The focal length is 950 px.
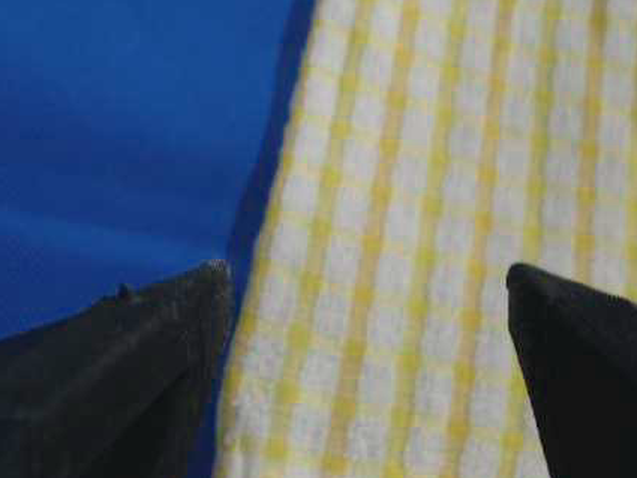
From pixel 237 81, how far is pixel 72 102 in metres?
0.04

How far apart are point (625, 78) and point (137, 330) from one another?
183 mm

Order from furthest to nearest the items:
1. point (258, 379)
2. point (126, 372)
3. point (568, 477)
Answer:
point (258, 379) → point (568, 477) → point (126, 372)

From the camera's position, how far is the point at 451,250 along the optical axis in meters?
0.24

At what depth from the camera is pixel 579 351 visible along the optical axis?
12.4 centimetres

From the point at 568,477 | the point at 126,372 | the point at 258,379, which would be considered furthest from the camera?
the point at 258,379

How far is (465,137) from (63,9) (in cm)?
11.1

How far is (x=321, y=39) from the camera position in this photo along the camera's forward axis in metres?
0.25

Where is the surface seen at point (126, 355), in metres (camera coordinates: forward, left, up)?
(0.111, 0.022, -0.013)

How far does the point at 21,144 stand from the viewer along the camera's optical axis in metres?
0.24

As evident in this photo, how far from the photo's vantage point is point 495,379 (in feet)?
0.76

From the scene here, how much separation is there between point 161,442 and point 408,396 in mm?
103

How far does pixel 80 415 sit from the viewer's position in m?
0.10

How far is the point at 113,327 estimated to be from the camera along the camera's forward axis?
0.12m

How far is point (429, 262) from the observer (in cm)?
23.8

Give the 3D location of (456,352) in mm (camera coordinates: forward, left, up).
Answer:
(232, -34, -28)

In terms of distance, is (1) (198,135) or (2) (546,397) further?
(1) (198,135)

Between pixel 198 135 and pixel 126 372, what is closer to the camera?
pixel 126 372

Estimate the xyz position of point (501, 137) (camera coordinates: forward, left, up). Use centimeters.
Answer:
(25.2, -4.9, 2.7)

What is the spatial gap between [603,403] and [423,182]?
0.13 m

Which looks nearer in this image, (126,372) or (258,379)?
(126,372)

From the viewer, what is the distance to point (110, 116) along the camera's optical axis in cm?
24.5

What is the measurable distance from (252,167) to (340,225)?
0.03 metres
